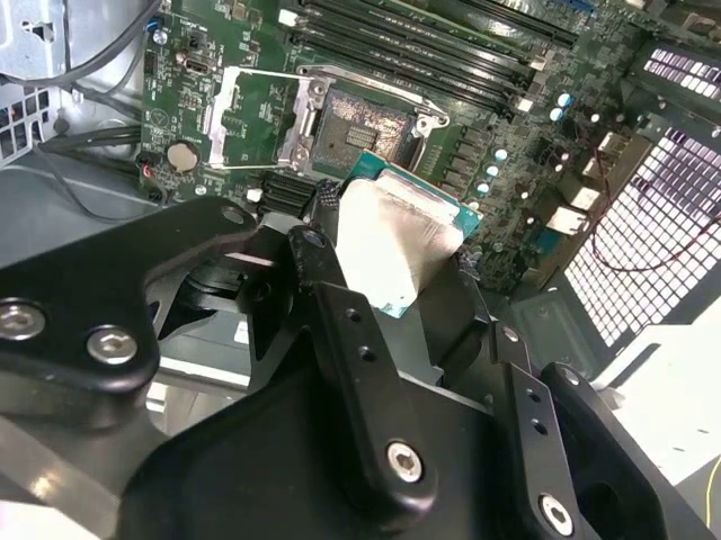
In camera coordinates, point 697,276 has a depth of 21.2 cm.
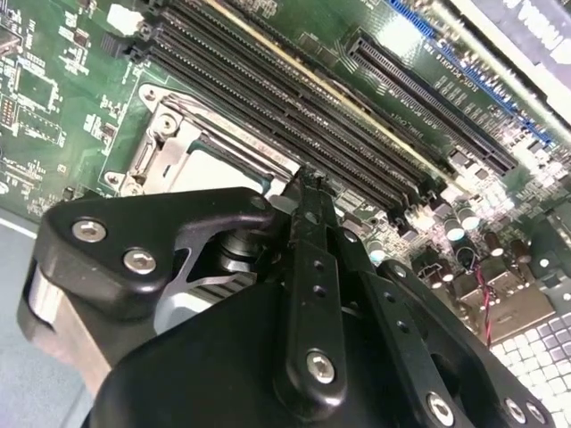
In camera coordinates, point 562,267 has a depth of 17.0 cm.
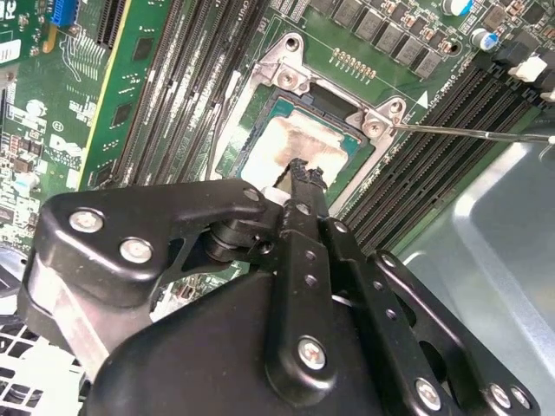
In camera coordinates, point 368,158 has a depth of 17.3 cm.
